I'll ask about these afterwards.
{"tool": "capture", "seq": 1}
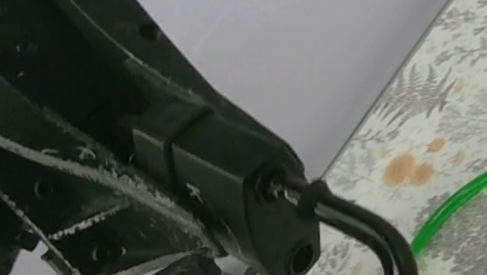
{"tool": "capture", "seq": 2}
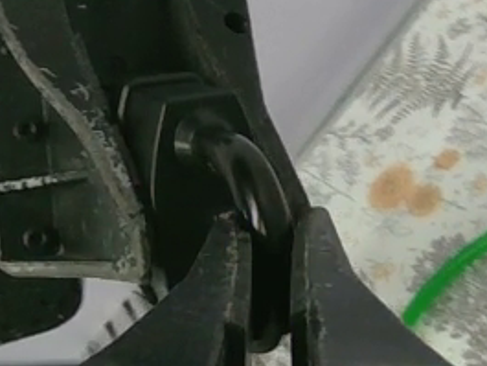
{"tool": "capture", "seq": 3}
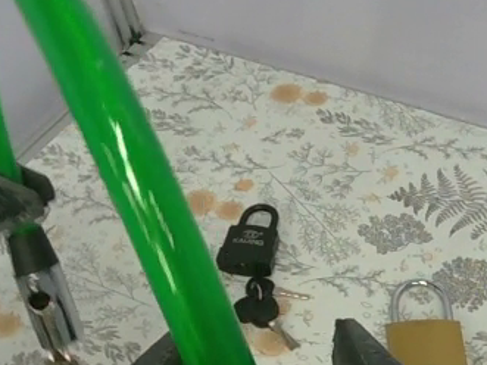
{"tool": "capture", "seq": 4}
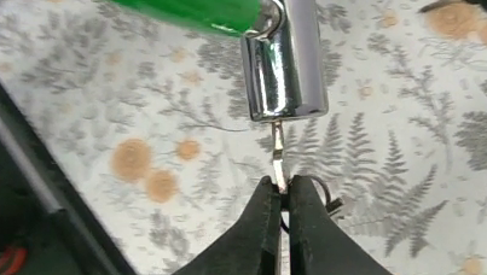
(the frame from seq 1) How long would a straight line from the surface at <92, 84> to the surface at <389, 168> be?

roughly 52.3 centimetres

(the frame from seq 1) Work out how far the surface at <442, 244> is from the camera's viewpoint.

roughly 58.3 centimetres

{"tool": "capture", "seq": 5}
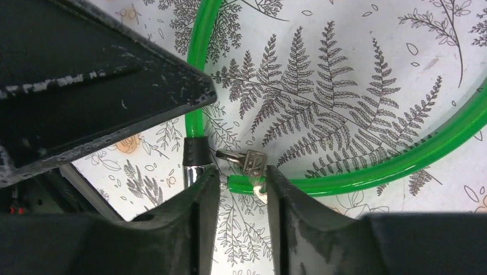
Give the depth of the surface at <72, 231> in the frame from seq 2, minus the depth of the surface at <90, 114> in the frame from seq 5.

10.6 centimetres

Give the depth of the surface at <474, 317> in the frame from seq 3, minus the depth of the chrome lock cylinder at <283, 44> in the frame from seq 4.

43.9 centimetres

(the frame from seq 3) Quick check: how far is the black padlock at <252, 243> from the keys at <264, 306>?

roughly 7.1 centimetres

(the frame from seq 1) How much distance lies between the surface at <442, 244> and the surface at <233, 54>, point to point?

roughly 38.5 centimetres

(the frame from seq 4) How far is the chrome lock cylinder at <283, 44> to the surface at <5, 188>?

roughly 41.7 centimetres

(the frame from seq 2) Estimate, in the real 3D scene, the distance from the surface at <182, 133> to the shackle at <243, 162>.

roughly 2.3 centimetres

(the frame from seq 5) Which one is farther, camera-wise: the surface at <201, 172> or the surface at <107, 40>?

the surface at <201, 172>

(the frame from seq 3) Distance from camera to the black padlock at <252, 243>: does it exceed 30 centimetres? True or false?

true

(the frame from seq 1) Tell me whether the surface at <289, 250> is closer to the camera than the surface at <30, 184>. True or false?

true

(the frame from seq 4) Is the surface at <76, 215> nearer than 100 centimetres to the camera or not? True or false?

true

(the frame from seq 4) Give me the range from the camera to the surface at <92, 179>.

roughly 48.8 centimetres

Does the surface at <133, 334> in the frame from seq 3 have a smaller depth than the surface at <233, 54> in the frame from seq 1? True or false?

true

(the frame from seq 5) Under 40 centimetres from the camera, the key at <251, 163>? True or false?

true

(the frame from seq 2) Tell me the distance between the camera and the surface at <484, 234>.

roughly 57.0 centimetres

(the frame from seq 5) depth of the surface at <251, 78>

roughly 18.0 centimetres

